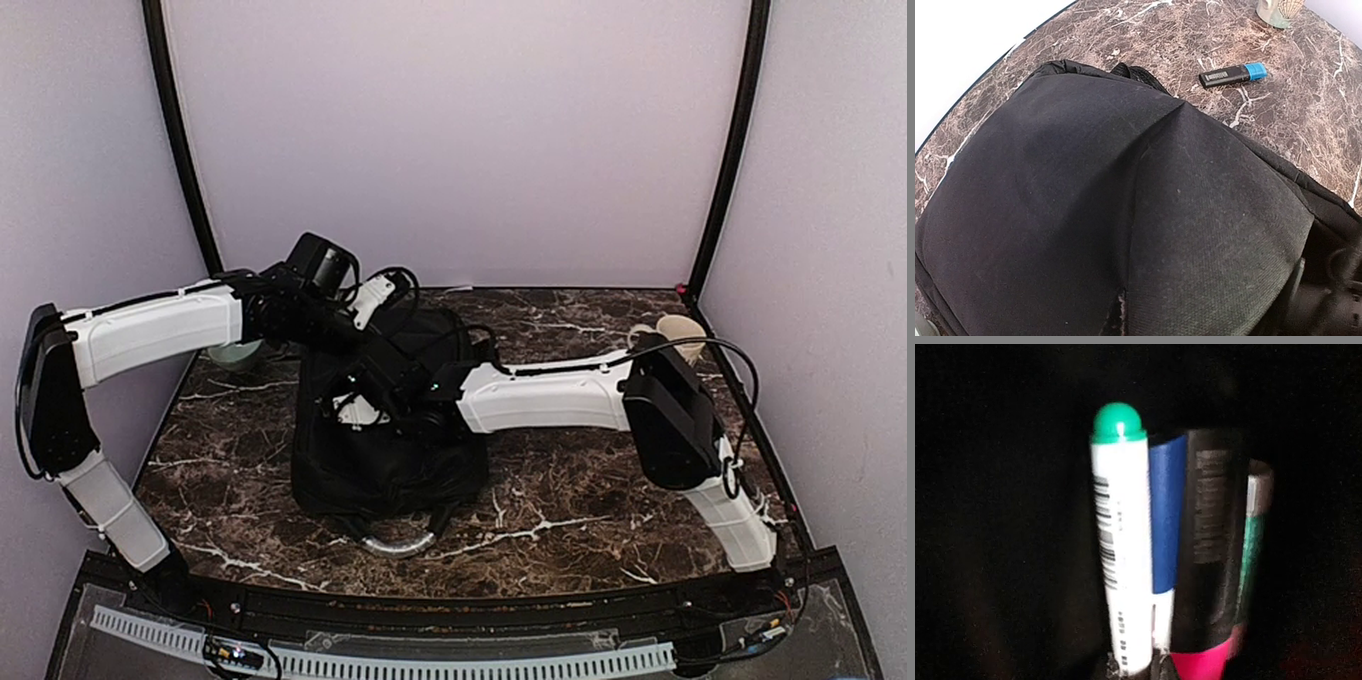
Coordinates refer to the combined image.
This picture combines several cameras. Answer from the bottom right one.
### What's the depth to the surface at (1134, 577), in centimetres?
~8.4 cm.

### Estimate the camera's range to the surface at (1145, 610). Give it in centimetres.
~8.6 cm.

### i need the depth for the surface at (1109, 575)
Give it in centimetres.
~8.3 cm.

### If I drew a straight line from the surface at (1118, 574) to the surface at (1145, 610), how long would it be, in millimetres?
~12 mm.

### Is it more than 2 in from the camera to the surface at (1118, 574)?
Yes.

